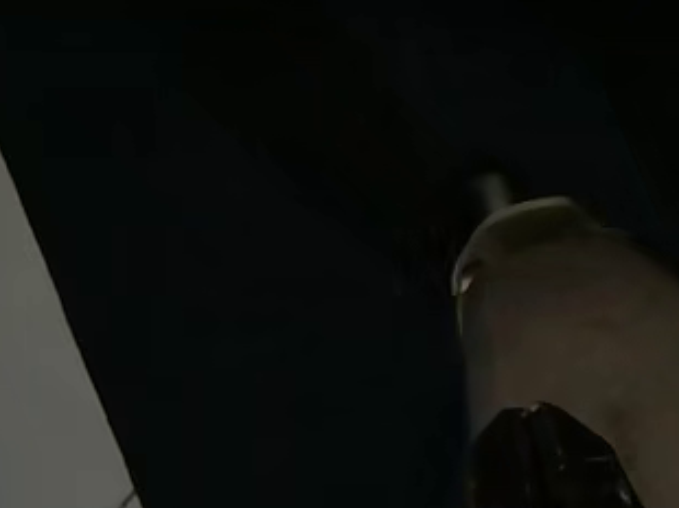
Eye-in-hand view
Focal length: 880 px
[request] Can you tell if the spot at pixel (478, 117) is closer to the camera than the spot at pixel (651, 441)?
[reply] No
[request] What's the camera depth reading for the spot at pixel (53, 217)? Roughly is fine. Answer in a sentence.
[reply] Its depth is about 657 mm.
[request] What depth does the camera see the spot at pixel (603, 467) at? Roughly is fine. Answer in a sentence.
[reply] Its depth is about 82 mm.
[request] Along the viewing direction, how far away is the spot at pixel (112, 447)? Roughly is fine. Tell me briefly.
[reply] 688 mm.
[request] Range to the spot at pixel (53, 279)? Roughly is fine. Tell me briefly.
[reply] 657 mm from the camera.
